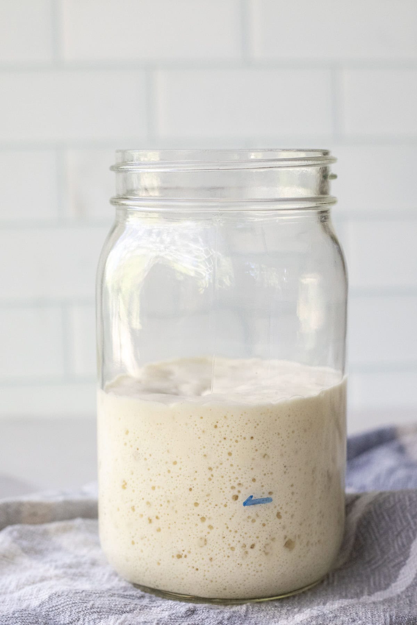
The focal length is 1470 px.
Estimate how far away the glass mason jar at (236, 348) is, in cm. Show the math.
Edges: (222, 149), (222, 598)
Real size ~ 20.4 cm
Size in the image = 598 - 149 = 449 px
Depth = focal length * real size / size in the image = 1470 * 20.4 / 449 = 66.8 cm
